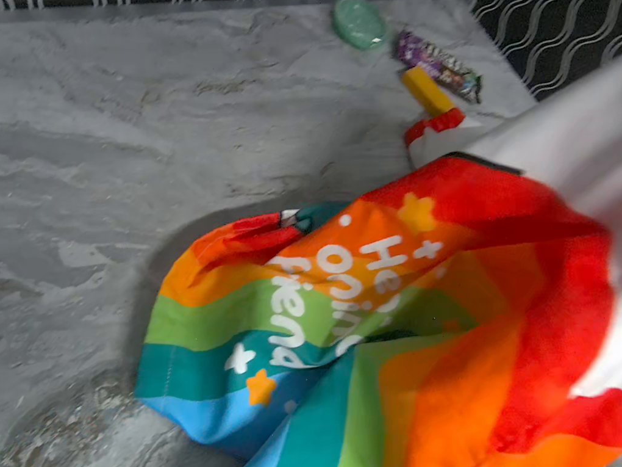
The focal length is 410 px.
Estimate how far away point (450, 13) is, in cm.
63.0
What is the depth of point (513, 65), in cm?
69.6
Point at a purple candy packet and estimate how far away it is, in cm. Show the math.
Position in the image: (419, 51)
Edges: (398, 41), (480, 90)
Size in pixels = sqrt((480 - 398)**2 + (90 - 41)**2) = 96 px
Actual size ~ 12.6 cm
Distance from the camera = focal length * actual size / size in pixels = 410 * 12.6 / 96 = 53.8 cm
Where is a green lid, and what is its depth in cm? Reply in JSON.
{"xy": [358, 21], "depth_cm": 51.0}
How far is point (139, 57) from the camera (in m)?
0.391
